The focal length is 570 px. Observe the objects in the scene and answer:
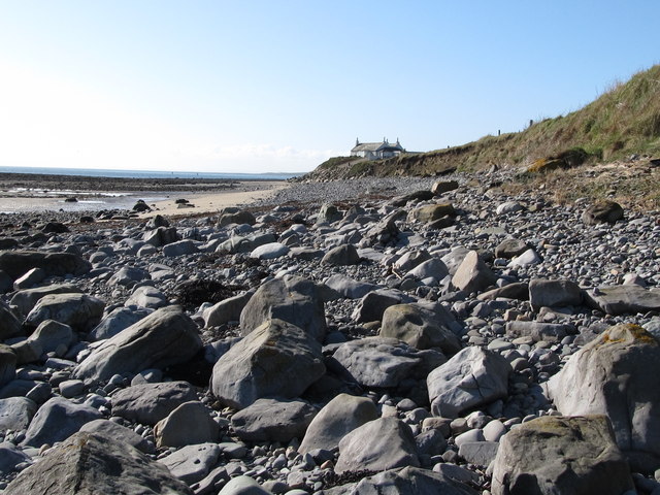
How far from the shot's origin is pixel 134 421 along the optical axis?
4.41m

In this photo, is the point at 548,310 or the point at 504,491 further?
the point at 548,310

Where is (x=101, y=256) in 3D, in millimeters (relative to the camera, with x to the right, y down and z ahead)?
(-4891, 188, 12266)

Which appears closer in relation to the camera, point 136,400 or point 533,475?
point 533,475

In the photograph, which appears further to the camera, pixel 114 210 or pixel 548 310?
pixel 114 210

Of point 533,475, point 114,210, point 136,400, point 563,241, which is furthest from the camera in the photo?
point 114,210

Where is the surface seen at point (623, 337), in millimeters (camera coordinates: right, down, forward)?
(1887, 580, 3684)

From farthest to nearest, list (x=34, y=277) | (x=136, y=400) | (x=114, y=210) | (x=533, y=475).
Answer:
(x=114, y=210), (x=34, y=277), (x=136, y=400), (x=533, y=475)

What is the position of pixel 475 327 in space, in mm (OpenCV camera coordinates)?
(1501, 822, 5891)

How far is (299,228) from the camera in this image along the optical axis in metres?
13.5

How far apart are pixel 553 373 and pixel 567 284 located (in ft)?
5.27

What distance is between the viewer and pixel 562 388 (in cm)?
391

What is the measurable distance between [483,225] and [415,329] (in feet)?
18.7

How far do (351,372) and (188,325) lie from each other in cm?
178

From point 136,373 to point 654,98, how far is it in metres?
15.6

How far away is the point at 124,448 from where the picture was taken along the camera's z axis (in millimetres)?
3035

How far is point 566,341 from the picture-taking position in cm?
507

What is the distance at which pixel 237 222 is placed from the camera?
16.5 metres

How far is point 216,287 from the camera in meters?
8.29

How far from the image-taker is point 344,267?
907 centimetres

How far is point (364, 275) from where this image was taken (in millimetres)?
8492

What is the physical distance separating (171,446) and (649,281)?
17.0 feet

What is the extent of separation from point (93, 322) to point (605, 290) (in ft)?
19.0
